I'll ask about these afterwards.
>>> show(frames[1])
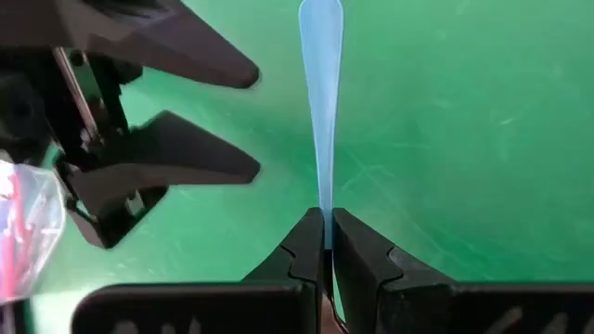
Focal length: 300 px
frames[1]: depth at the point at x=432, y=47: 16.9 cm
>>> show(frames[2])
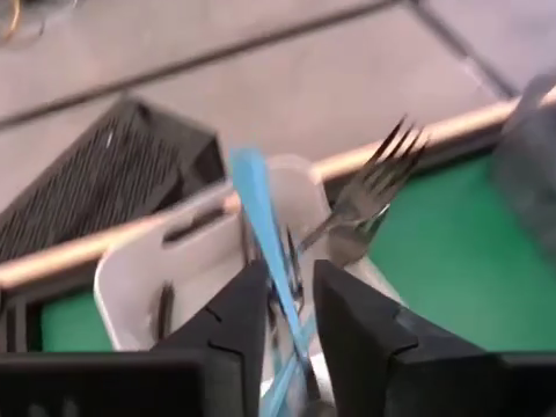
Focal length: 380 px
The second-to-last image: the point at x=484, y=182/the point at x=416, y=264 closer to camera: the point at x=416, y=264
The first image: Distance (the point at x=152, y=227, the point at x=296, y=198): 17.5 cm
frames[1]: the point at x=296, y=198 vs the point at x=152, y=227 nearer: the point at x=296, y=198
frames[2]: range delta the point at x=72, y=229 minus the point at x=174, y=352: 57.5 cm
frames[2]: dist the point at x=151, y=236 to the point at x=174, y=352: 19.4 cm
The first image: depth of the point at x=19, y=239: 40.7 cm
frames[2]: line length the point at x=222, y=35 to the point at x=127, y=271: 177.3 cm
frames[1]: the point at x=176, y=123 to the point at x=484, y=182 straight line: 16.2 cm
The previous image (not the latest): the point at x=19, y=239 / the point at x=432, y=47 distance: 54.2 cm
